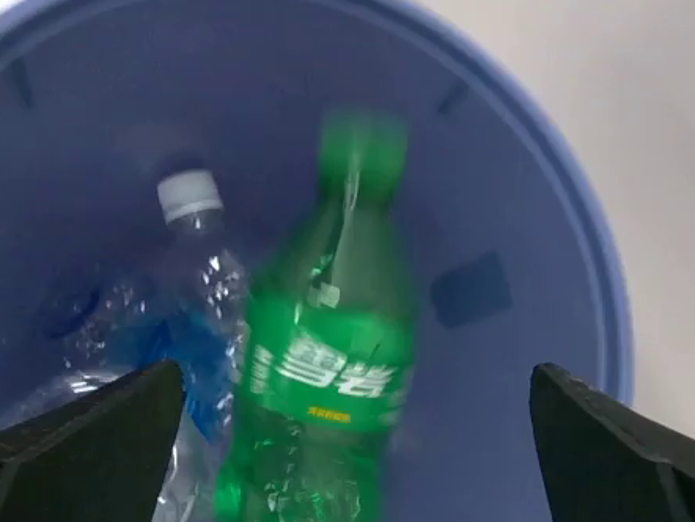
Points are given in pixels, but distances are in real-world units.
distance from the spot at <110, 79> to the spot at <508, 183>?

0.164 m

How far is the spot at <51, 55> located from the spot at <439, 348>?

0.228 m

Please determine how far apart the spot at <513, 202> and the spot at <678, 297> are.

0.230 m

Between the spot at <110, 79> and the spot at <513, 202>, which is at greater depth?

the spot at <513, 202>

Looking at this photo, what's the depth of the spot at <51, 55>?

0.204 m

